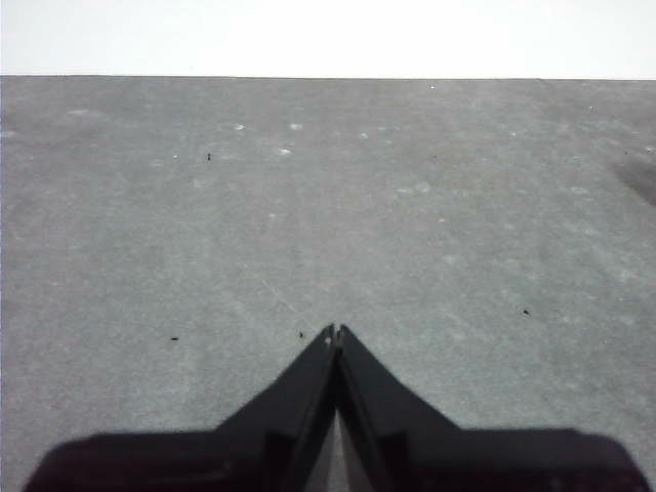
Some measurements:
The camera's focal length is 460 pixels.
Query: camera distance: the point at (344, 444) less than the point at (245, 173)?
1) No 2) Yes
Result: 2
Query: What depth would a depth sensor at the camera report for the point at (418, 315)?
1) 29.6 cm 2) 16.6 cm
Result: 1
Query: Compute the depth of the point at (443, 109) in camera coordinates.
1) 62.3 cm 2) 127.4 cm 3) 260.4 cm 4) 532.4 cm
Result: 1
